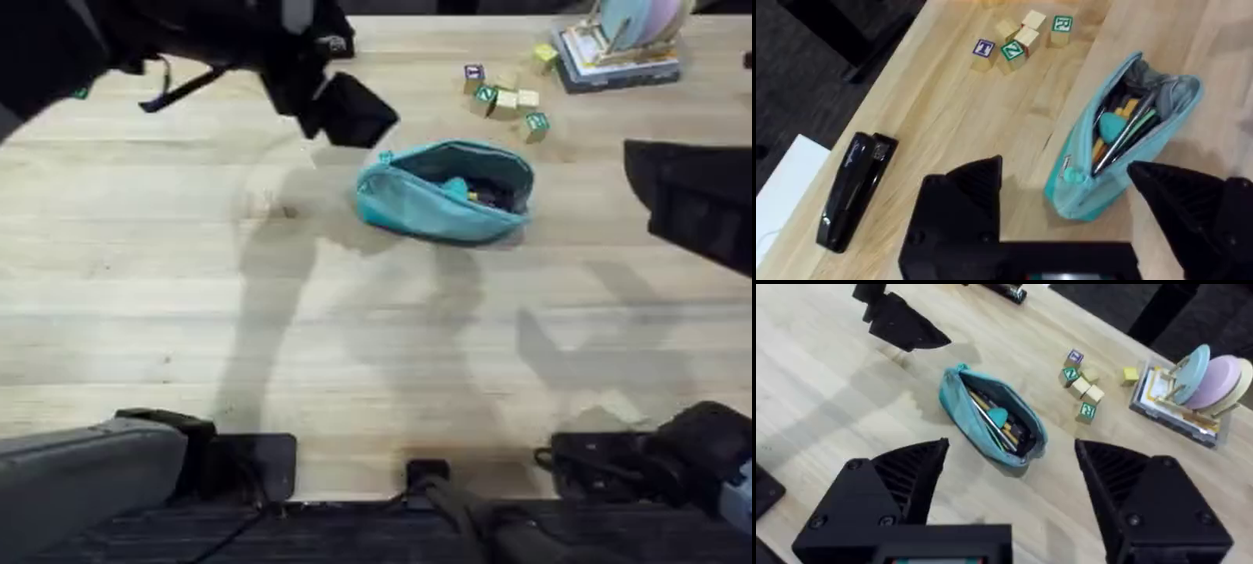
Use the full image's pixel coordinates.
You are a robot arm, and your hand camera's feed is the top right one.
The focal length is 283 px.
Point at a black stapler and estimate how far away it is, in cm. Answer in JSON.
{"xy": [853, 189], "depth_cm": 40.5}
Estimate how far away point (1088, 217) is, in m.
0.368
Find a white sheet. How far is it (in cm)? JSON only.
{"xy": [783, 183], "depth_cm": 77.2}
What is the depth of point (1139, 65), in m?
0.385
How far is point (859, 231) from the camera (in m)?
0.425
